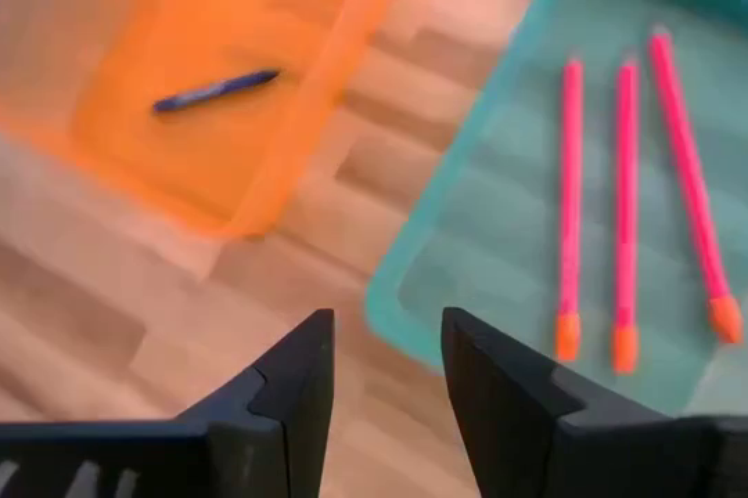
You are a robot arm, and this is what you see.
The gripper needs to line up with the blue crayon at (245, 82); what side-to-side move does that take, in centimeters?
Close to 8.0 cm to the left.

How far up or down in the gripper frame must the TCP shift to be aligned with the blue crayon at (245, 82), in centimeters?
Shift 5.5 cm up.

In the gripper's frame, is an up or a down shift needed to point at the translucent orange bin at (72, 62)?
You'd move up.

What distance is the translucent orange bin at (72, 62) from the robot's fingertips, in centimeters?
approx 33.1 cm

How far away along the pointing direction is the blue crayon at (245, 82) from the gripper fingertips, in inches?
Still 8.4 in.

